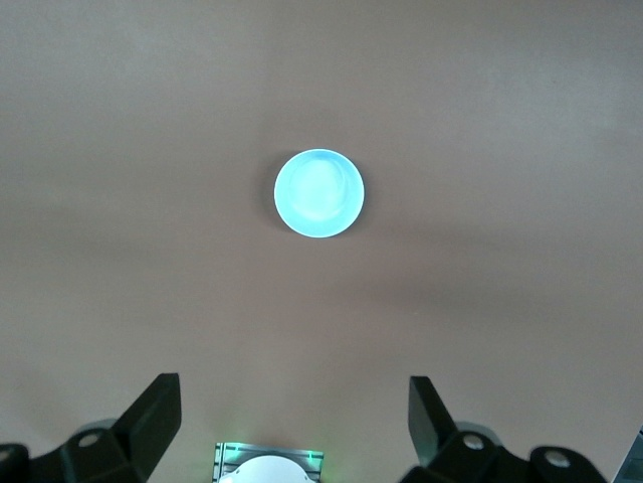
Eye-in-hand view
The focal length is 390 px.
- Can you tell me whether pixel (342, 356) or the blue bowl at pixel (318, 193) is closer to the camera?
= blue bowl at pixel (318, 193)
- Give the 3D distance separating pixel (587, 124) and the blue bowl at pixel (318, 193). I need it in centimetres. Digits only.
= 39.2
- Let me know the depth of pixel (288, 132). I need it in centimetres. Digits only.
= 53.5
- From the camera, how far is pixel (66, 250)? I need it in centimetres. Digits only.
= 57.3
- what depth is pixel (589, 221) at
I need it in centimetres. Digits only.
= 58.8
